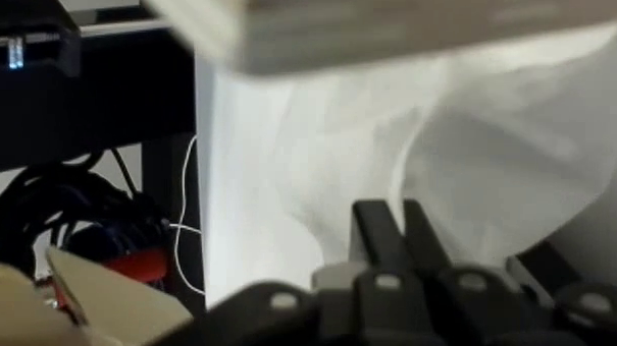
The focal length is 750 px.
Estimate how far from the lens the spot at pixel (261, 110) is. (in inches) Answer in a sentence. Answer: From the viewpoint of this photo, the spot at pixel (261, 110) is 12.6in away.
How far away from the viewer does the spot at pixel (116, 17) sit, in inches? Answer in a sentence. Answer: The spot at pixel (116, 17) lies at roughly 13.3in from the camera.
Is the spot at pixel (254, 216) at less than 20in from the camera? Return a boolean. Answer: true
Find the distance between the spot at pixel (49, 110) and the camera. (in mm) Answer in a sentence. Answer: The range from the camera to the spot at pixel (49, 110) is 437mm.
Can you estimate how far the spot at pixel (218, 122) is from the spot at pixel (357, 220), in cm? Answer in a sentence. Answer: Measured in 3D, the distance from the spot at pixel (357, 220) to the spot at pixel (218, 122) is 20.3cm.
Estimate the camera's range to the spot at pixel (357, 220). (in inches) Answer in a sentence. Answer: The camera is separated from the spot at pixel (357, 220) by 6.3in.
